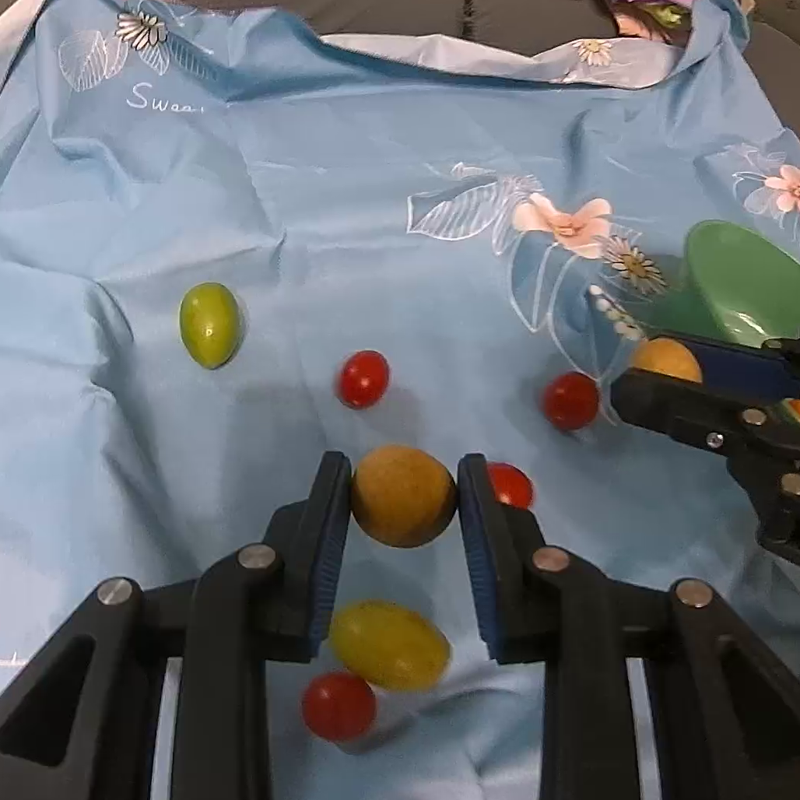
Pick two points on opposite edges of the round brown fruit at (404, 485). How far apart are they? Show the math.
Real size ~ 2.5 cm
Edges: (404, 445), (404, 548)
Apparent size = 548 - 445 = 103 px
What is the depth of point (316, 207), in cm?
29.3
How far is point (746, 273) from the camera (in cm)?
31.5
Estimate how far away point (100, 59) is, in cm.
32.6
